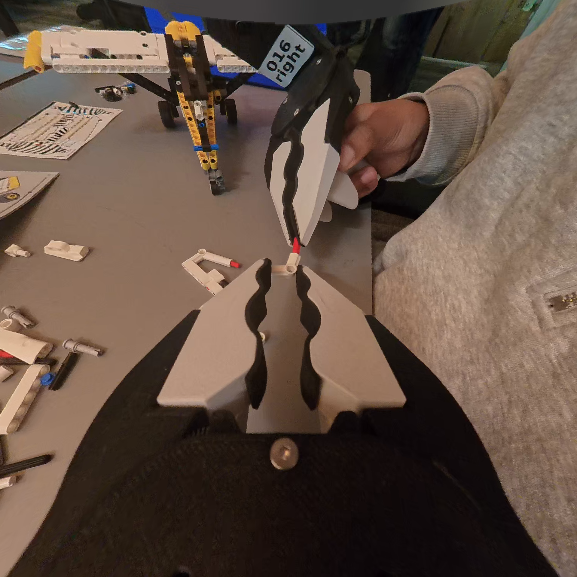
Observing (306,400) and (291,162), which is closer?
(306,400)

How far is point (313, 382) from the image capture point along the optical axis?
0.08 m

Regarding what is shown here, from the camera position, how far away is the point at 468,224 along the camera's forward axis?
17.8 cm

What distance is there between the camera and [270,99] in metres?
0.43

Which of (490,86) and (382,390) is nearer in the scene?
(382,390)

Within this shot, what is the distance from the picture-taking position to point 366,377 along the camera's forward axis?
70 mm

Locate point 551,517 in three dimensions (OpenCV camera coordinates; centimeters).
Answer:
(9.2, 8.0, 8.5)

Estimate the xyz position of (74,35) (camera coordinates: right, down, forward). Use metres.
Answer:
(-0.213, -0.252, 0.241)

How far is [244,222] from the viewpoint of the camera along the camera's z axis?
0.25 meters

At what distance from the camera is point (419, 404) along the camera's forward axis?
0.208ft

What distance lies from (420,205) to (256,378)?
38.8 centimetres

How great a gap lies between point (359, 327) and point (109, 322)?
0.19 metres

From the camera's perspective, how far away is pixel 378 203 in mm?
365

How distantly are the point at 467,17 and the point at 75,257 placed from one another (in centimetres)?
492.4

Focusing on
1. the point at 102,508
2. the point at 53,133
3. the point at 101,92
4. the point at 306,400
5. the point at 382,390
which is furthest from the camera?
the point at 101,92

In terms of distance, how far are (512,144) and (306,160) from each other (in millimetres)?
136

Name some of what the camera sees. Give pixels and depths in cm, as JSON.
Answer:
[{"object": "grey sweatshirt", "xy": [487, 281], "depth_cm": 15.3}, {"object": "grey table", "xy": [131, 203], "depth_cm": 25.5}, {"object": "small white hooked assembly", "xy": [197, 270], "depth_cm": 20.5}, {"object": "instruction booklet", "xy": [18, 190], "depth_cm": 24.6}, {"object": "sticker sheet", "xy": [59, 129], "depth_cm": 32.5}]

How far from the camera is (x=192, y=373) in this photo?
71mm
